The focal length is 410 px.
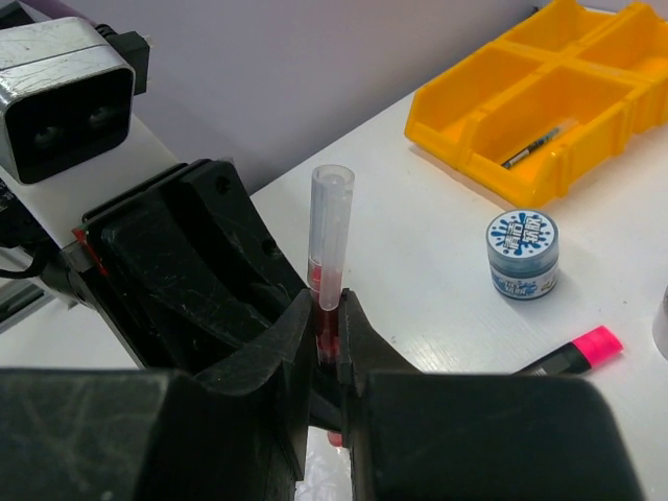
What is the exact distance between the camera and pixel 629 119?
0.448m

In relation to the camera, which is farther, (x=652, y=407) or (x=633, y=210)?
(x=633, y=210)

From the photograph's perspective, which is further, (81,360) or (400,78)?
(400,78)

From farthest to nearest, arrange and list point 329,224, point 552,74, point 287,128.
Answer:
point 287,128
point 552,74
point 329,224

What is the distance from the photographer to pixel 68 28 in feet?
0.414

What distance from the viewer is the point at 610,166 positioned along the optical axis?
0.482 meters

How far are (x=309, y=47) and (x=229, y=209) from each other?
58.1cm

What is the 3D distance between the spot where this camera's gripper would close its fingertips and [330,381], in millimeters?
32

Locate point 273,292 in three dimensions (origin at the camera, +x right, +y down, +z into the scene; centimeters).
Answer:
(-2.8, 1.8, 16.4)

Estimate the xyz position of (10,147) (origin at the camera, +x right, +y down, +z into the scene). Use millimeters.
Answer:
(-104, -31, 127)

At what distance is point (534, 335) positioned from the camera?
38.9 centimetres

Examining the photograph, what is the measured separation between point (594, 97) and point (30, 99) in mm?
564

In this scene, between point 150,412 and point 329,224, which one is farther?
point 329,224

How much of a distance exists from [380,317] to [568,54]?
1.350ft

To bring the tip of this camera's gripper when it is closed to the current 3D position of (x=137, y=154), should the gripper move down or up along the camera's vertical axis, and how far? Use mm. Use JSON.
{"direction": "up", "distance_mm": 57}

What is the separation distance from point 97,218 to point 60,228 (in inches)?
0.80

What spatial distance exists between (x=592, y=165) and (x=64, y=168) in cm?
52.0

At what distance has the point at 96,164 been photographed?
158mm

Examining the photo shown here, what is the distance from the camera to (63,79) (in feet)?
0.395

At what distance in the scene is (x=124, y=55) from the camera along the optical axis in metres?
0.137

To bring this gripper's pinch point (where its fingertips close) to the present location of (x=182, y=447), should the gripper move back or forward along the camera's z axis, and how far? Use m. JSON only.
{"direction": "back", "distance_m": 0.110}

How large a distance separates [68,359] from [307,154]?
0.509 m

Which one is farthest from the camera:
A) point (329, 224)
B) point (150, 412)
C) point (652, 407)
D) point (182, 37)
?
point (182, 37)

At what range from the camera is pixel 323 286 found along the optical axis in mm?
124

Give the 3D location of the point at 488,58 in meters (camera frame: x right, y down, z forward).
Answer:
(0.214, -0.277, 0.597)

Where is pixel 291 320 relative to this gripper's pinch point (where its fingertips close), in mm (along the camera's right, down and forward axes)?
(-8, 1, -38)

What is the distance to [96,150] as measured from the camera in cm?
15.5
